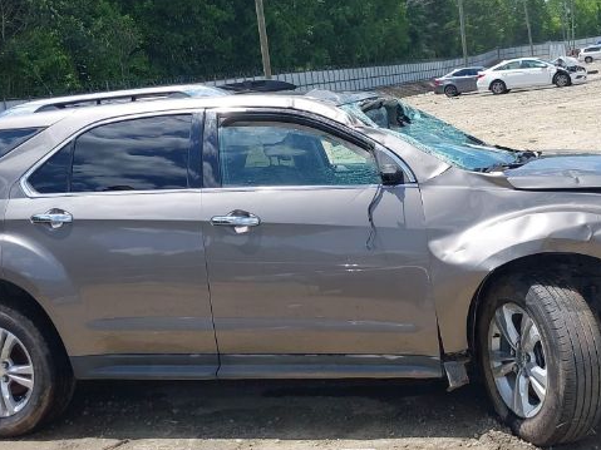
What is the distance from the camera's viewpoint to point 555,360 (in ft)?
12.3

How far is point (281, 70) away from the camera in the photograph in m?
55.1

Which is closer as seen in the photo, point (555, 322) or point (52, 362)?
point (555, 322)

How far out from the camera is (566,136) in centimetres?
1679

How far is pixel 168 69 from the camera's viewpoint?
156 feet

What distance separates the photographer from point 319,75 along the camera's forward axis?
5641 centimetres

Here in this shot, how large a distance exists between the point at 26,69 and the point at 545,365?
107 ft

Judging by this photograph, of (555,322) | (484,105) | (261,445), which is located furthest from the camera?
(484,105)

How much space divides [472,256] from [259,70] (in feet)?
161

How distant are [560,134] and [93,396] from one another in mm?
13869

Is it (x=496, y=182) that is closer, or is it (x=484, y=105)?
(x=496, y=182)

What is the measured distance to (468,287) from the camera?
13.0 feet

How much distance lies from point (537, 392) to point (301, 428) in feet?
4.29

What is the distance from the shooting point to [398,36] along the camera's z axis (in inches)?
3040

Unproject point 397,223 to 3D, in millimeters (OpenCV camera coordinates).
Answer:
(470, -7, 4109)

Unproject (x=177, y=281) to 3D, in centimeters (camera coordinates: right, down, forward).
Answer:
(-62, 28, 441)

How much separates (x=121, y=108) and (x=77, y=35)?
31.9 m

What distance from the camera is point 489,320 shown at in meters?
4.06

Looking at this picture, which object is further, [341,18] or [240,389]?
[341,18]

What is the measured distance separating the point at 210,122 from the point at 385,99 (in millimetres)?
1292

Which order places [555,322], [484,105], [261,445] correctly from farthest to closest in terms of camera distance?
[484,105], [261,445], [555,322]

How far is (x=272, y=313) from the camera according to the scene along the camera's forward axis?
4.29 meters

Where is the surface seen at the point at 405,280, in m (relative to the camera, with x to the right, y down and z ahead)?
(0.51, 0.26, 4.08)
